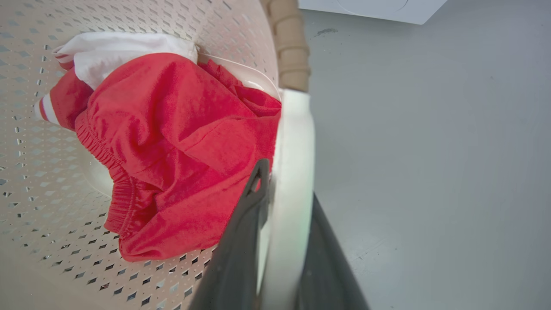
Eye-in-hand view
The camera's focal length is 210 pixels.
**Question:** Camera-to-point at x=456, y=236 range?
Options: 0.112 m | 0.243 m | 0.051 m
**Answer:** 0.243 m

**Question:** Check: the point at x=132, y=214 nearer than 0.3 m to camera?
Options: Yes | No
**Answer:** Yes

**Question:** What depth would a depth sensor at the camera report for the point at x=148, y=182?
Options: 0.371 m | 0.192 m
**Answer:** 0.192 m

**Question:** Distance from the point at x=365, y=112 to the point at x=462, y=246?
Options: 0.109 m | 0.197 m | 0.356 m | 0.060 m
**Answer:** 0.197 m

